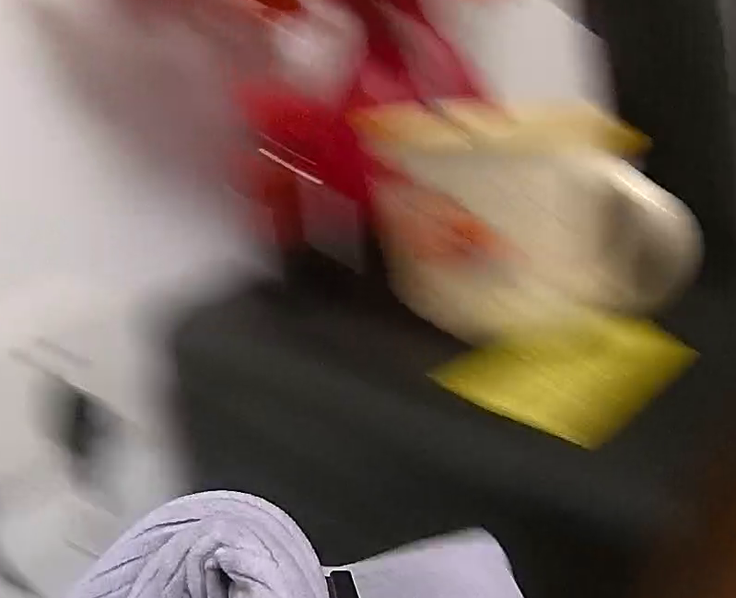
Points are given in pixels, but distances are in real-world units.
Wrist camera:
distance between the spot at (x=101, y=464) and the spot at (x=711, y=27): 0.42 meters
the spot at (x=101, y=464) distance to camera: 0.38 meters
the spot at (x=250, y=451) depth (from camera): 0.32 meters
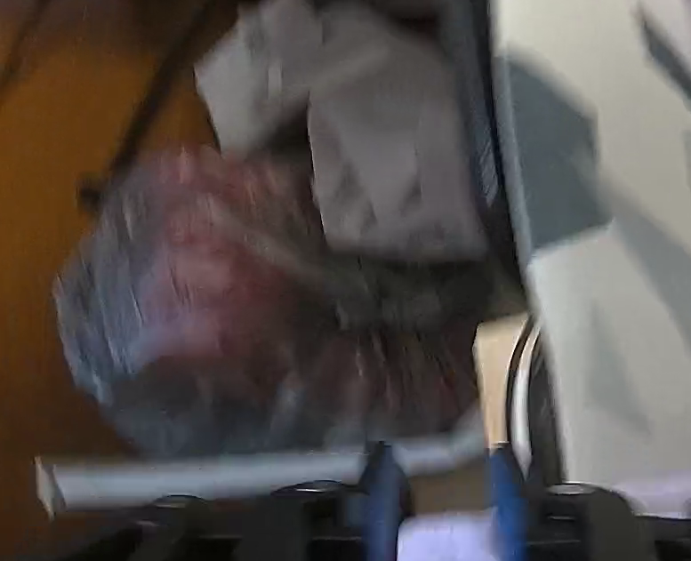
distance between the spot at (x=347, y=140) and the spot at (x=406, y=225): 0.12 meters
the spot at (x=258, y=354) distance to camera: 0.72 meters
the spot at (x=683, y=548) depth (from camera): 0.08 meters
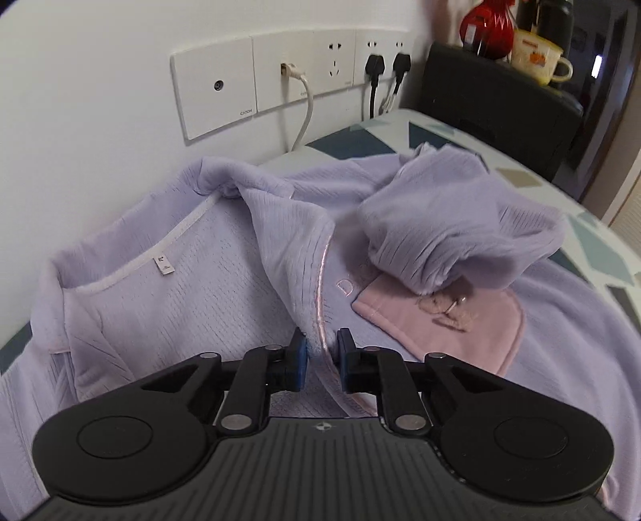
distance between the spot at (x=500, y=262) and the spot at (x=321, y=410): 0.13 meters
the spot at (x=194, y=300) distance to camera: 0.19 meters
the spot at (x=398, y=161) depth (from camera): 0.28 meters
